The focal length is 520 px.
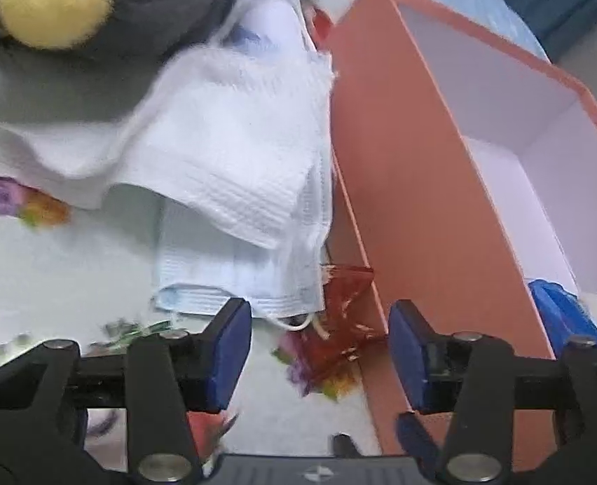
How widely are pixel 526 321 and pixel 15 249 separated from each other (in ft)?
0.782

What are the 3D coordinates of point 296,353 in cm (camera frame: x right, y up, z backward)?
(-0.2, -6.2, -28.8)

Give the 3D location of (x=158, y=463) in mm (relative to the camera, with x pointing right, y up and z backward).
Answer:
(-19, -30, -64)

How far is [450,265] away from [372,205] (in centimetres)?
7.0

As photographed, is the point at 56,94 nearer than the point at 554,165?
Yes

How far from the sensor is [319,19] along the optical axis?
462mm

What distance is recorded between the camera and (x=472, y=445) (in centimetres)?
6.6

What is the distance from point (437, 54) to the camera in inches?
15.65

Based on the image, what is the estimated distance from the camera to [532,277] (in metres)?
0.456

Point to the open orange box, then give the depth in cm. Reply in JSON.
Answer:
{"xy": [435, 199], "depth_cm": 26.5}

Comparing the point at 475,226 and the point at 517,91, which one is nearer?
the point at 475,226

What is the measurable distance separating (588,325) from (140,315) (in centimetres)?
28.5

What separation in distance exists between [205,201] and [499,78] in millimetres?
324

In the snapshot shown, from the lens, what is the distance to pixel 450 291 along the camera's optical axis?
0.253 meters

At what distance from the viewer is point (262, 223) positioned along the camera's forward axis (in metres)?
0.267

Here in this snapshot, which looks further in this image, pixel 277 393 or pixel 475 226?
pixel 277 393

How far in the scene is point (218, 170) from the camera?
0.260 metres

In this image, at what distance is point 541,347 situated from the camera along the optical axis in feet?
0.677
